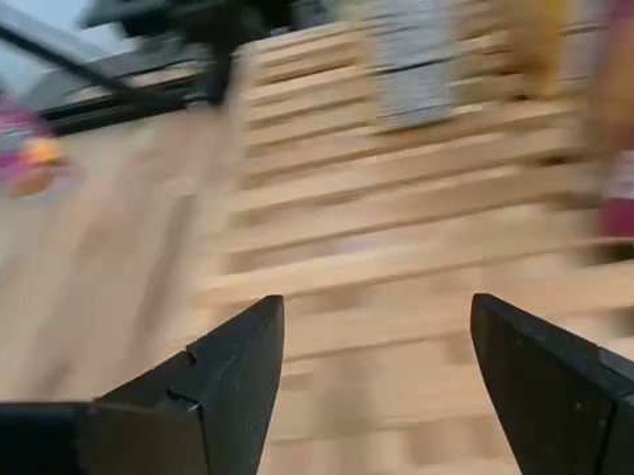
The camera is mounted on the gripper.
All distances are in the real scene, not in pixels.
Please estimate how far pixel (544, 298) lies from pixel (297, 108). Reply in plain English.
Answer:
~7.1 inches
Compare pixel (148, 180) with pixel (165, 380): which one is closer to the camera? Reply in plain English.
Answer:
It looks like pixel (165, 380) is nearer.
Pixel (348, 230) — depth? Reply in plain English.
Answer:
It's roughly 7.0 inches from the lens.
